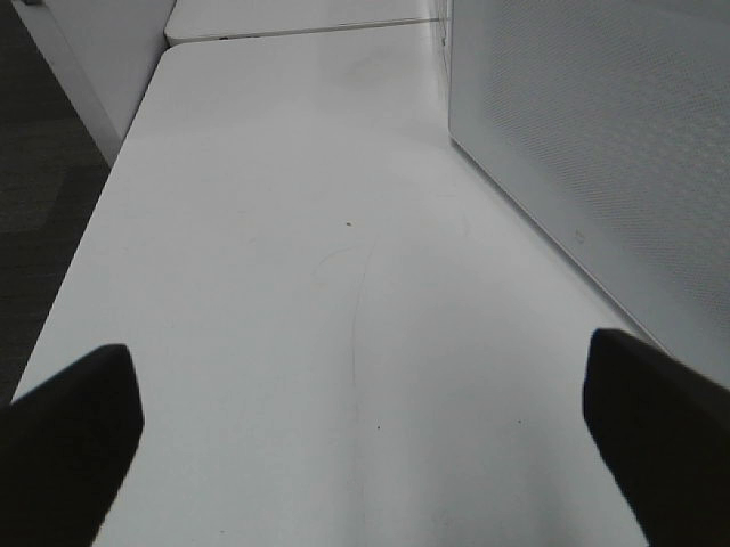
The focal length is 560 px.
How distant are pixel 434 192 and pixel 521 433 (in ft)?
0.740

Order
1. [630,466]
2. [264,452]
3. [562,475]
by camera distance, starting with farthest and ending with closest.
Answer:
[264,452] → [562,475] → [630,466]

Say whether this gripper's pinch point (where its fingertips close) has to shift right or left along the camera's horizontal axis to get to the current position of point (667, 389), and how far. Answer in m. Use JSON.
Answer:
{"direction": "right", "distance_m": 0.050}

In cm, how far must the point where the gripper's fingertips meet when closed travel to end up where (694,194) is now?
25.6

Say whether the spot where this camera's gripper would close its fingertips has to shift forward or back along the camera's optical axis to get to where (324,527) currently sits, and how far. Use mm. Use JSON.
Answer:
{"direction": "forward", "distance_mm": 218}

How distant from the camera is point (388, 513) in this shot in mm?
340

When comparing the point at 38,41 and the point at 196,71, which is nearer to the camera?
the point at 38,41

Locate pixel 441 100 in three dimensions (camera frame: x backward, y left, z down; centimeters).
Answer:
(-58.7, -8.2, -15.4)

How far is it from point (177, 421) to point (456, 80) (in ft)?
1.139

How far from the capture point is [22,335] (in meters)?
1.313

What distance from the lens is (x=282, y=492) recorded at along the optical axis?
355 millimetres

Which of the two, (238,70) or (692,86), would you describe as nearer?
(692,86)

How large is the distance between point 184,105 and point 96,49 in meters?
0.103

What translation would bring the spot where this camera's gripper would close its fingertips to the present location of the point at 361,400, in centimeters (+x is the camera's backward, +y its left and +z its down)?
(-26.7, 0.1, 7.3)

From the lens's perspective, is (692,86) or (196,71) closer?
(692,86)

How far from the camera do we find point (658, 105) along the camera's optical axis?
11.69 inches

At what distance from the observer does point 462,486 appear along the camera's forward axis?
345 mm

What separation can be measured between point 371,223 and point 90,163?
1.470 meters

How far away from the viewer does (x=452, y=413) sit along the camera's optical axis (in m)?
0.375

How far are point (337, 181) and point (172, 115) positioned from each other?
22.7 cm

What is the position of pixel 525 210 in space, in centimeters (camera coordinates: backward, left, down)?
(-46.2, -13.3, -3.1)

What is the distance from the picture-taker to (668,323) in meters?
0.357

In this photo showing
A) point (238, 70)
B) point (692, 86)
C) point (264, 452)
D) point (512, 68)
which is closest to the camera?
point (692, 86)

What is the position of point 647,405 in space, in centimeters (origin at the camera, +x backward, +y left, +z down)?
(-9.9, -5.0, 2.7)

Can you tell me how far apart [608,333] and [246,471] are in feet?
1.011

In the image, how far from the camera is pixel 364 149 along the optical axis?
553 mm

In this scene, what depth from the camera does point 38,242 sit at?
1.501m
